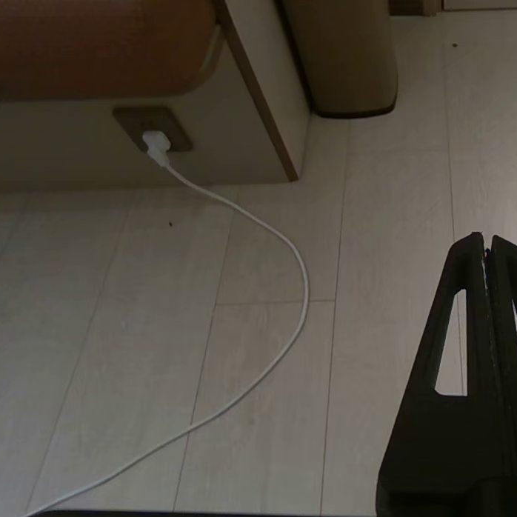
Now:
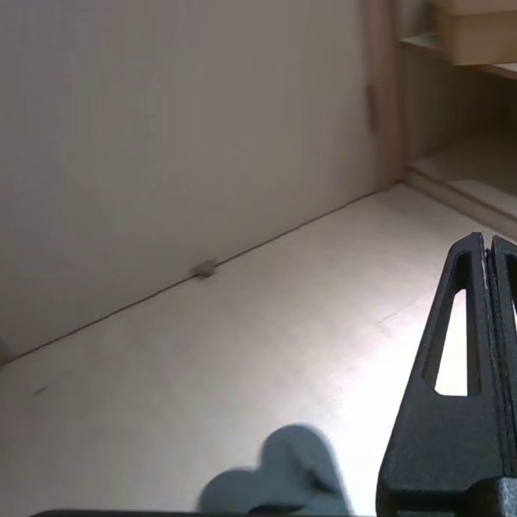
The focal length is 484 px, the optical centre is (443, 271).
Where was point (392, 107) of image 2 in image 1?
out of view
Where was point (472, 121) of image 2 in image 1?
out of view
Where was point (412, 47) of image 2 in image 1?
out of view
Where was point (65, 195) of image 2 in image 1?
out of view
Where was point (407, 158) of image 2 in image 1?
out of view
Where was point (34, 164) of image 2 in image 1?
out of view
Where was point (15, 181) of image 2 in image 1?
out of view
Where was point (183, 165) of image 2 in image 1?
out of view
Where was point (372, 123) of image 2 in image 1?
out of view
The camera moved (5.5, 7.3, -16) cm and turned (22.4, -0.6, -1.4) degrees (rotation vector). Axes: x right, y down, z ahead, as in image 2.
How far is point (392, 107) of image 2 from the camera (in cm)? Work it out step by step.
In image 1: out of view, so can't triangulate
Depth by eye ≈ 124.3 cm
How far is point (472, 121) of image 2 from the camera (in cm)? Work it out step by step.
In image 1: out of view, so can't triangulate
Depth by eye ≈ 148.5 cm
